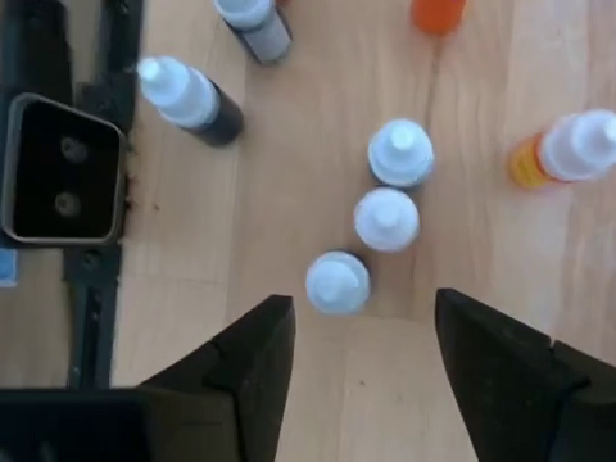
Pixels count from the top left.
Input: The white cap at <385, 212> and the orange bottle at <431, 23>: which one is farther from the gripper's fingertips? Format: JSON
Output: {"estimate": "orange bottle"}
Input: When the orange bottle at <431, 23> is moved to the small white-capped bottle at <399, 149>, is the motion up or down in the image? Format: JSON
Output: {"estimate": "down"}
